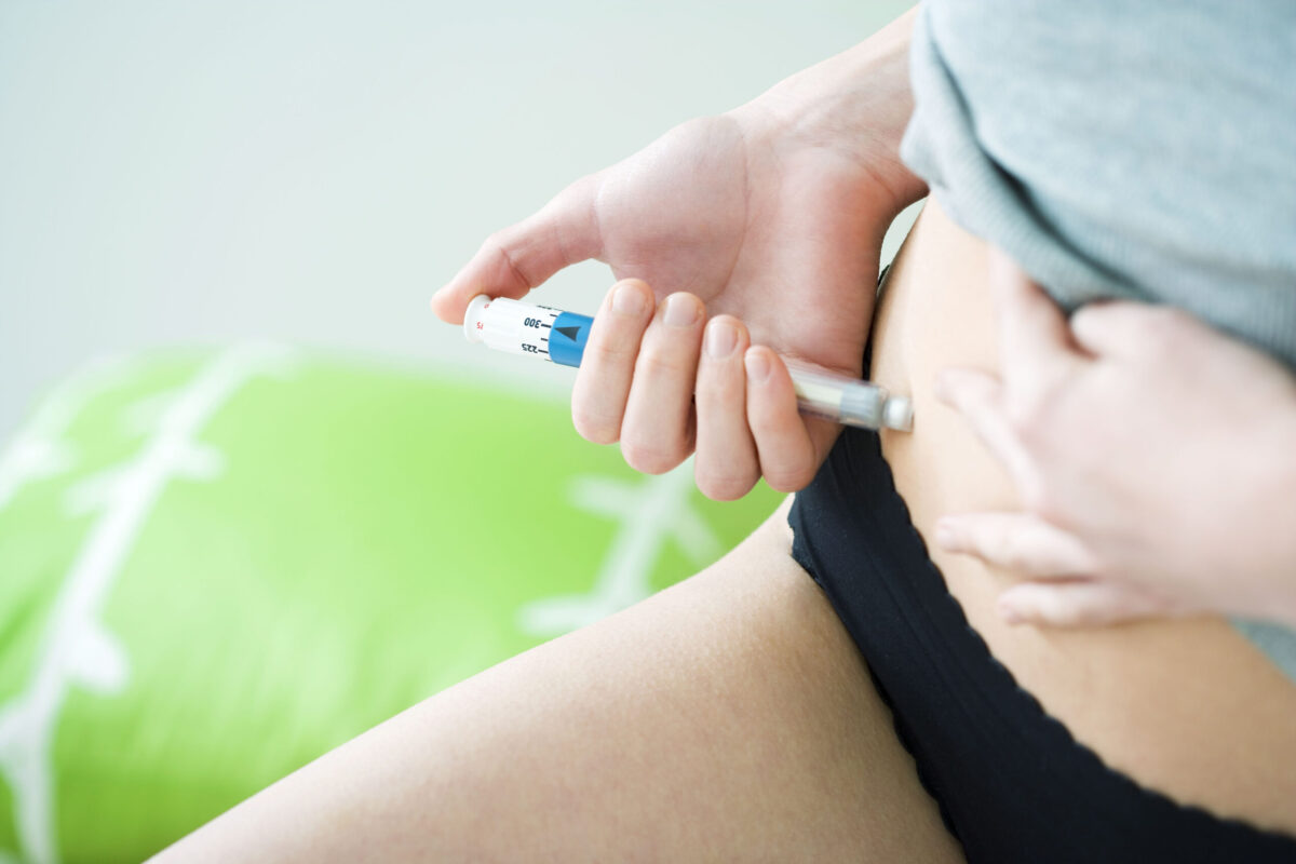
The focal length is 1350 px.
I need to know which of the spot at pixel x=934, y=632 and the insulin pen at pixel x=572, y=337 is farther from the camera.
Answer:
insulin pen at pixel x=572, y=337
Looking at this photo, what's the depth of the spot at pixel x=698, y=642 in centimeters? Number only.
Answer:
40.3
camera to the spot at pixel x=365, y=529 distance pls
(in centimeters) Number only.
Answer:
66.3
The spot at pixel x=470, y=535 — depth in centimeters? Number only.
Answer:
66.3
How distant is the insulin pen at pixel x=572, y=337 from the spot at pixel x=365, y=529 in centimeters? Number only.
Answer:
26.0
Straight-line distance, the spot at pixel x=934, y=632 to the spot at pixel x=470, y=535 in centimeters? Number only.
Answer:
33.2
